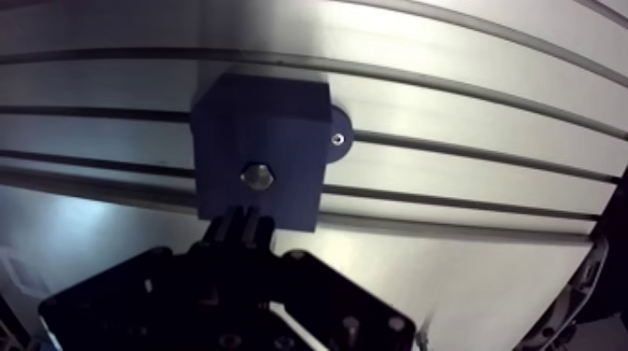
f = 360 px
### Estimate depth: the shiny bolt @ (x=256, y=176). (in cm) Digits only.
19.8

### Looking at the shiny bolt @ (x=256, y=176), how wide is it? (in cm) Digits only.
1.6

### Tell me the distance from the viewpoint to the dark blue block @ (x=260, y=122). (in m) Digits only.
0.182

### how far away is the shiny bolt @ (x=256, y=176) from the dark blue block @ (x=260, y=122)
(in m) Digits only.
0.032

